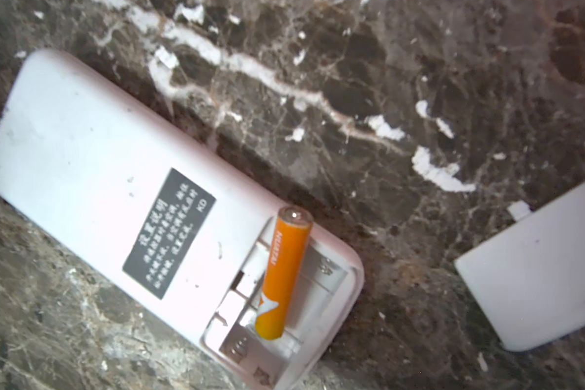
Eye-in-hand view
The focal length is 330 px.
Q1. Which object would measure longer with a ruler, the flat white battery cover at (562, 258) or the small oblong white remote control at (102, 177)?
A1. the small oblong white remote control

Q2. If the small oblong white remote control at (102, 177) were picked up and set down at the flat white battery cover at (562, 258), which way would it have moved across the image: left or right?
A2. right

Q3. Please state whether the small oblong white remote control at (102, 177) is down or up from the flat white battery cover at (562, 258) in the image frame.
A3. up

